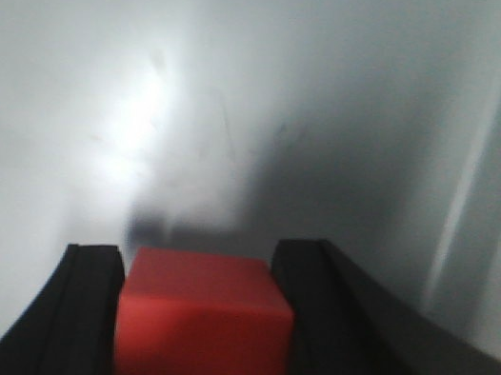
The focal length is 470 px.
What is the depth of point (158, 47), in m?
0.157
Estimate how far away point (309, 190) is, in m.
0.155
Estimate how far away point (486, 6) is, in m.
0.148
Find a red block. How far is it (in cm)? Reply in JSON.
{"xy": [204, 320], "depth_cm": 9.2}
